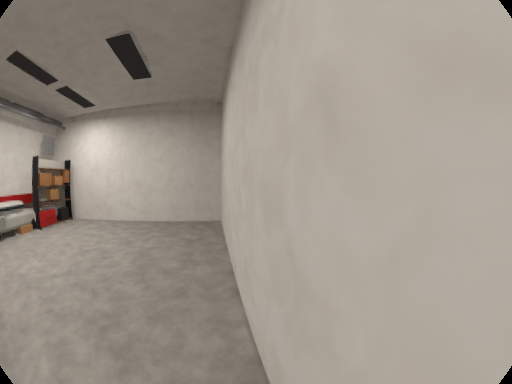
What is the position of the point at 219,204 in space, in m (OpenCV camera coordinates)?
(-1.250, 0.428, 6.296)

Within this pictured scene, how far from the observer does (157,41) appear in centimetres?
247.2

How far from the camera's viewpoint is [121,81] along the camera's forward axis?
3567 millimetres

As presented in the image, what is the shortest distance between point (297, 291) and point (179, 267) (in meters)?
2.65

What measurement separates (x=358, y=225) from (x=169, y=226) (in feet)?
18.85

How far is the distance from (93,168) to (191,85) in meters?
4.77

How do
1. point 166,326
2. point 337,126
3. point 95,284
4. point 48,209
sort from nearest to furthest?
point 337,126, point 166,326, point 95,284, point 48,209

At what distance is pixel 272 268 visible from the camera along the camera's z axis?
0.85 metres

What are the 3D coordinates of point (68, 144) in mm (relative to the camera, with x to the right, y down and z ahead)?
(-7613, -1929, 4645)

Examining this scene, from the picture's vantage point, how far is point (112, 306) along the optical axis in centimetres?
138.3

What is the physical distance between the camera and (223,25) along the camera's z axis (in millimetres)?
2354

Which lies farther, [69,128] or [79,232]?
[69,128]

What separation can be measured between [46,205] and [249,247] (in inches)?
286.57

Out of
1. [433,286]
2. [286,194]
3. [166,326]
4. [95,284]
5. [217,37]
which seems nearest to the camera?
[433,286]

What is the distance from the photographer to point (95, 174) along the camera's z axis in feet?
16.78

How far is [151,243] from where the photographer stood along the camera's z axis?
11.888 ft

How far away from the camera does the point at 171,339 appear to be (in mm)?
1174

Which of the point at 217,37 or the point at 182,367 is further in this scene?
the point at 217,37

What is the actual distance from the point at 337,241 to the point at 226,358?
144.3cm

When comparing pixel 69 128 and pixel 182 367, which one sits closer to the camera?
pixel 182 367

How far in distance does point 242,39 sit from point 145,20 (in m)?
1.99

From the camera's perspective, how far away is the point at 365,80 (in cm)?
27.0

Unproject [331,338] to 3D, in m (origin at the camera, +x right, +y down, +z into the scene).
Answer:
(0.197, 0.382, 0.353)
